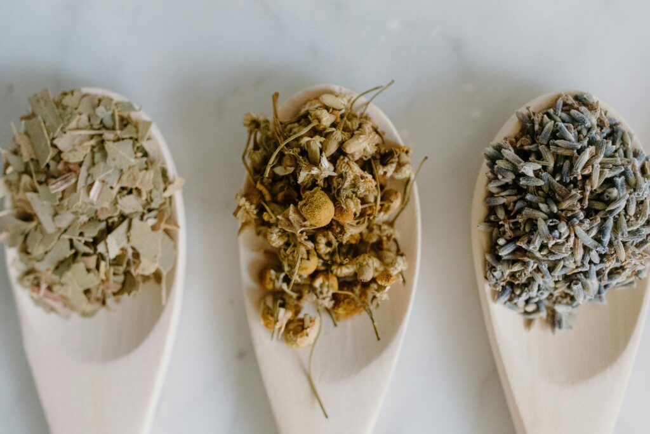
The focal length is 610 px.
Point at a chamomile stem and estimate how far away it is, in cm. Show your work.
Location: (309, 367)
Opposite edges: (318, 309), (325, 417)
Size in the image = √((325 - 318)² + (417 - 309)²) = 108 px
Physical size ≈ 3.1 cm
Distance from the camera = focal length × physical size / size in the image = 610 × 3.1 / 108 = 17.5 cm
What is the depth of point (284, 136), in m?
0.160
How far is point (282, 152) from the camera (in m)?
0.159
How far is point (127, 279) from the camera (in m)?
0.175
